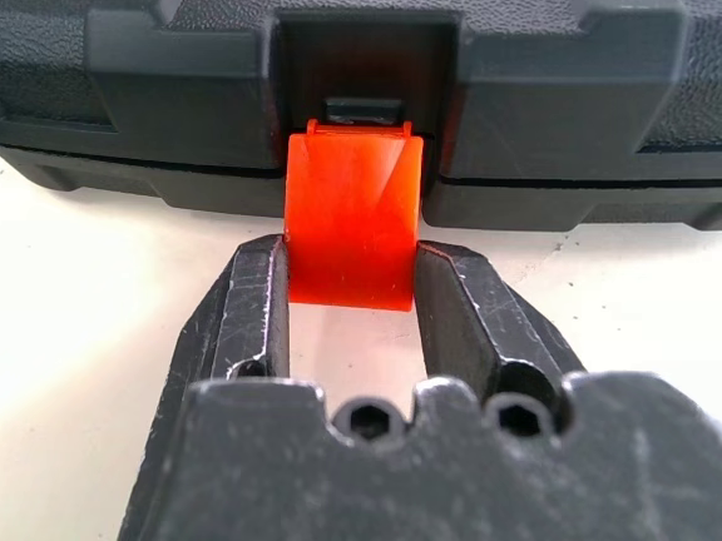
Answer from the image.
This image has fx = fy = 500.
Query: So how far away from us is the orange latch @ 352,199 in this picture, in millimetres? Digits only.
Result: 102
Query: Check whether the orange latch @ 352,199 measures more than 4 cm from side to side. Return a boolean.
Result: False
